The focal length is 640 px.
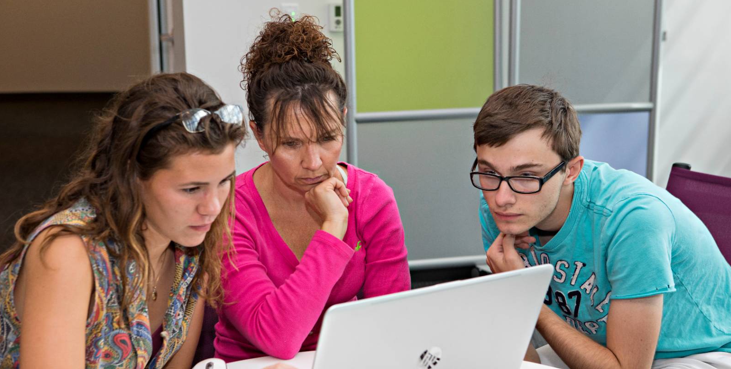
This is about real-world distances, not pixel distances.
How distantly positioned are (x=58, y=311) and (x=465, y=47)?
2362mm

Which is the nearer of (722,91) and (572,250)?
(572,250)

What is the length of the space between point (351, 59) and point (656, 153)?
5.35 feet

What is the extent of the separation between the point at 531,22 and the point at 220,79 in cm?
146

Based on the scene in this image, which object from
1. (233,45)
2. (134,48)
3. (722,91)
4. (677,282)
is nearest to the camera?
(677,282)

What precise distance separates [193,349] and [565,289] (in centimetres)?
81

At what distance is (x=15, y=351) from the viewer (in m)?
1.15

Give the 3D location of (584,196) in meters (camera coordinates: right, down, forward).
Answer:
(0.46, 0.03, 1.37)

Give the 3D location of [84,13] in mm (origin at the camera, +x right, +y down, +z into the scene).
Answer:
(-2682, -1637, 6148)

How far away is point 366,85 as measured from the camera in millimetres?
2953

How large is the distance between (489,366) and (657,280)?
0.44 meters

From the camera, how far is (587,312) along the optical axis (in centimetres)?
138

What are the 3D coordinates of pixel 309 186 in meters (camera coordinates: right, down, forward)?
(-0.13, 0.00, 1.51)

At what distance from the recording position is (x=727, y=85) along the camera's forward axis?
3925 millimetres

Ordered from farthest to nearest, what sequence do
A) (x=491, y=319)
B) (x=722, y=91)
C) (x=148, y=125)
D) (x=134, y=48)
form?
(x=134, y=48) > (x=722, y=91) > (x=148, y=125) > (x=491, y=319)

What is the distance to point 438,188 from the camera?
3109 mm

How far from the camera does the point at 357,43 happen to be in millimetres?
2914

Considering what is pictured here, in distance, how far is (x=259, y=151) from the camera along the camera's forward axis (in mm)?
2965

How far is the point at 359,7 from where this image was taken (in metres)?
2.89

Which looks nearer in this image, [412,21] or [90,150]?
[90,150]

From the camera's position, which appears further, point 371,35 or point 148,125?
point 371,35

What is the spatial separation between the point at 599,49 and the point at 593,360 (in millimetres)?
2210

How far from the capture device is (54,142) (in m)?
6.06
